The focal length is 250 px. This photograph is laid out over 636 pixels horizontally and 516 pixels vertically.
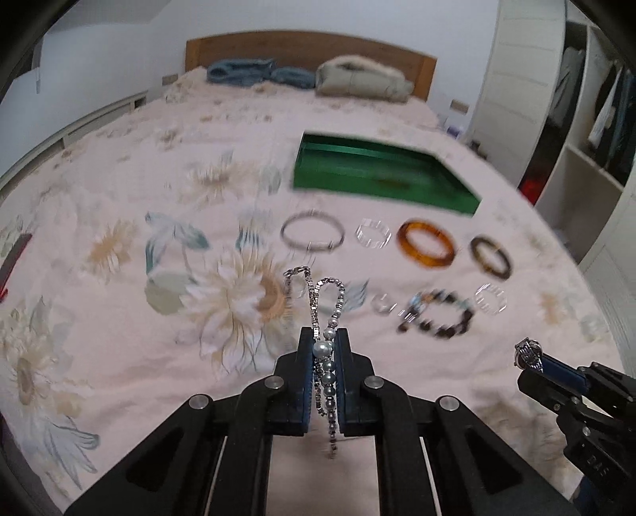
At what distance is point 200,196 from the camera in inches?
11.14

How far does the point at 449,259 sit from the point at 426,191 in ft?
0.393

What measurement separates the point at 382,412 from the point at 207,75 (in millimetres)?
1700

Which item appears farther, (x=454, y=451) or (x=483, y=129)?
(x=483, y=129)

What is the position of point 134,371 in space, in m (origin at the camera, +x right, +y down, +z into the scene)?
(-0.139, 0.074, 0.128)

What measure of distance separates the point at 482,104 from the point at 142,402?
2336 millimetres

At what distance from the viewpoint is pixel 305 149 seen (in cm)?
45.1

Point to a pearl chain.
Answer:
(326,357)

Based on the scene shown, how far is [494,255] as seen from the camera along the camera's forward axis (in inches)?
11.36

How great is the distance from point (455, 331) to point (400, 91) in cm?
138.1

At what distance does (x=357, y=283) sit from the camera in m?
0.221

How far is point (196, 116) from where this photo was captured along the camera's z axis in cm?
64.8

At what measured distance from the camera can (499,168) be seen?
1.272 meters

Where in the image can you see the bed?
(119,191)

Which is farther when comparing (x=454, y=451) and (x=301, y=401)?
(x=301, y=401)

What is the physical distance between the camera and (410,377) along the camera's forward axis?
0.164 m

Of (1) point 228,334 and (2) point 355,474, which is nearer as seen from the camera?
(2) point 355,474

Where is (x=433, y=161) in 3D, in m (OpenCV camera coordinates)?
(0.250, -0.248, 0.482)

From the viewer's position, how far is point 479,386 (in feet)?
0.526
